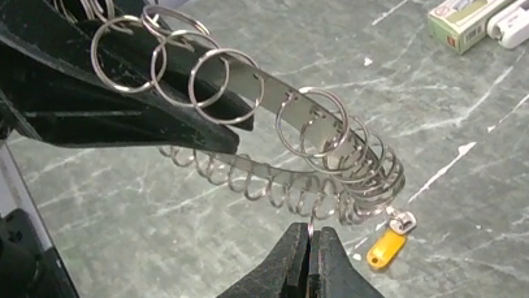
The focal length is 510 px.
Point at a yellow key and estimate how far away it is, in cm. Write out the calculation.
Pixel: (382, 253)
Endpoints: (371, 267), (397, 233)
Size in the image = √((397 - 371)² + (267 - 233)²) = 43 px
True size ≈ 4.3 cm
Distance from the camera = focal length × true size / size in the image = 510 × 4.3 / 43 = 51.0 cm
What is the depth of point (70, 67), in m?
0.16
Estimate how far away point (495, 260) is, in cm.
47.7
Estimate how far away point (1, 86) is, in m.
0.17
